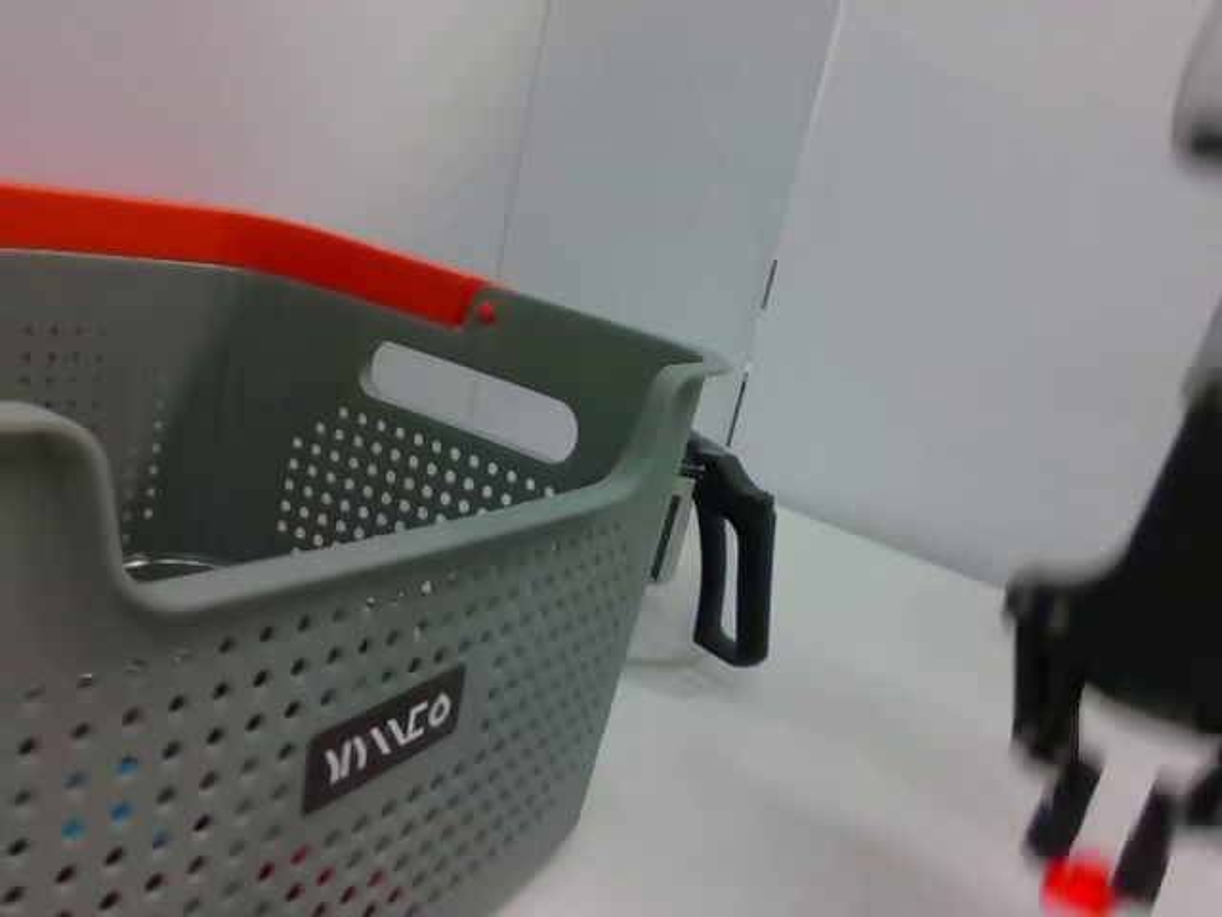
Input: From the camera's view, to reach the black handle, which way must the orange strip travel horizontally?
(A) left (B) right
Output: B
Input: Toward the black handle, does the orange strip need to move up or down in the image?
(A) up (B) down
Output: B
